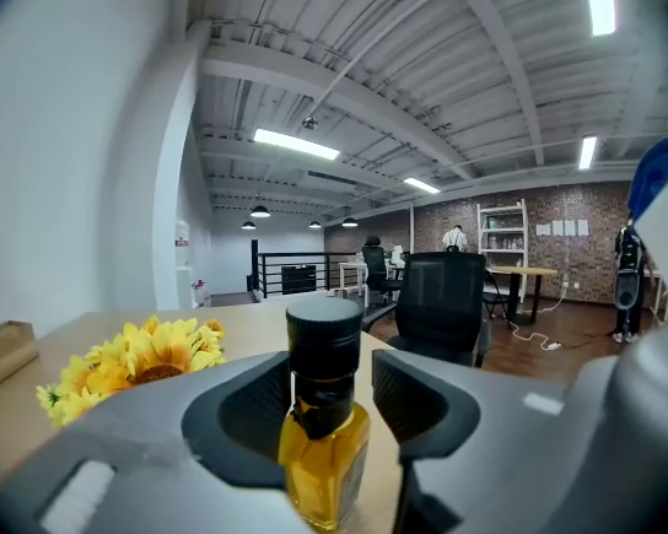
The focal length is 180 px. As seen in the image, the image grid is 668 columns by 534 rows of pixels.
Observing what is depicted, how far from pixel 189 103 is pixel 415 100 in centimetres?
261.3

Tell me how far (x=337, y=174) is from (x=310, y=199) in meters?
1.60

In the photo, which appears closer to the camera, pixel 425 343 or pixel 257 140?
pixel 425 343

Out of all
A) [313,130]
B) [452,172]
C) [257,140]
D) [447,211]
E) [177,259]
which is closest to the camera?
[177,259]

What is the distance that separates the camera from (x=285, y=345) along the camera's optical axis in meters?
0.45

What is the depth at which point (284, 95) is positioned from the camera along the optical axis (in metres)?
1.77

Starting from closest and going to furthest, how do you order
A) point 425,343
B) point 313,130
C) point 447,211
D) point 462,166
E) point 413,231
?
point 425,343 < point 313,130 < point 462,166 < point 447,211 < point 413,231

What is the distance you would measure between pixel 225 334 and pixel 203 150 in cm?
360.8

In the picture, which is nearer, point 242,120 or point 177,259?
point 177,259

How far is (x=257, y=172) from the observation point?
4058 mm

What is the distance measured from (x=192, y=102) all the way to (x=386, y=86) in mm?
2148

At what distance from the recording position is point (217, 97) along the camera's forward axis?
158.5 centimetres

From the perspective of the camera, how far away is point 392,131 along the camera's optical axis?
2.12m

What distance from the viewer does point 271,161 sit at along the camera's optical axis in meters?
3.10

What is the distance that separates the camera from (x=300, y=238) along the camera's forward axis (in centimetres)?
550.1

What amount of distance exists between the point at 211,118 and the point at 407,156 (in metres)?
3.66

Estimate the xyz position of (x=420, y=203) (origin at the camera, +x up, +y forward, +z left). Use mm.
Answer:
(1847, 5006, -2560)

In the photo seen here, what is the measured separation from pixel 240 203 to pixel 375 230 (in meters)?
4.47

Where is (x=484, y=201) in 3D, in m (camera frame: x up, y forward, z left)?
(1.510, 3.648, -3.652)

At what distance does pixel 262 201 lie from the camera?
528.0cm

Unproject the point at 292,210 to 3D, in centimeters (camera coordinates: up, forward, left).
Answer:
(175.7, 549.9, 127.4)

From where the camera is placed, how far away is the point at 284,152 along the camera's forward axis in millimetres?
3108

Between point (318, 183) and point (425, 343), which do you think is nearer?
point (425, 343)
